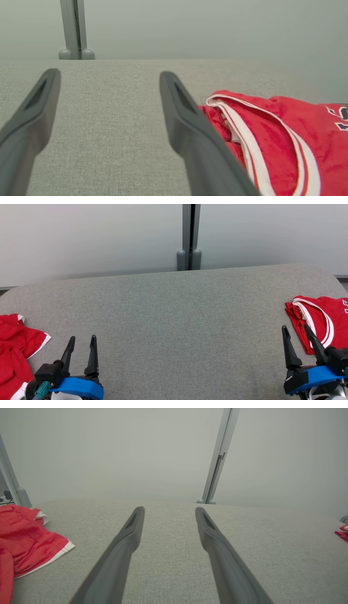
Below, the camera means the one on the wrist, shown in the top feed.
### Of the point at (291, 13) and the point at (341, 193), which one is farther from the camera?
The point at (291, 13)

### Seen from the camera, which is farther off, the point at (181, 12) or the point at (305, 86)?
The point at (181, 12)

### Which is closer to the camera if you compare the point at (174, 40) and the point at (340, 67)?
The point at (174, 40)

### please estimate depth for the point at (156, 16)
About 678 mm

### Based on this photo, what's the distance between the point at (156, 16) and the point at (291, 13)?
About 356 mm

